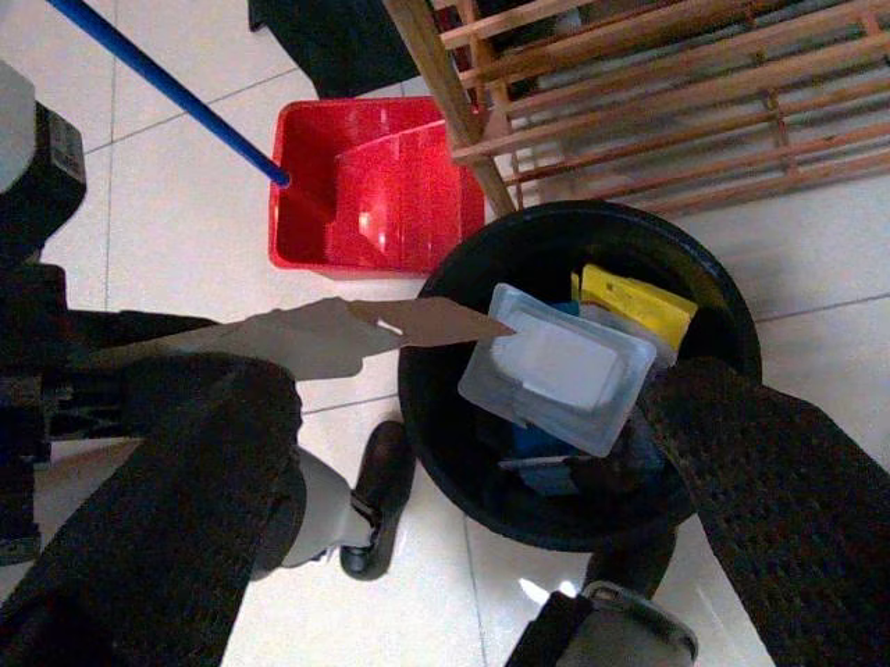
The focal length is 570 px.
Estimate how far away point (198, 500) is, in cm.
6.9
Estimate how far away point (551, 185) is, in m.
0.679
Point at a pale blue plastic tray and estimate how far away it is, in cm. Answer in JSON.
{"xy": [558, 368], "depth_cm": 51.2}
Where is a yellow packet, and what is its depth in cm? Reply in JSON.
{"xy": [640, 306], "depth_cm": 49.9}
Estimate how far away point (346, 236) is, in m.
0.780
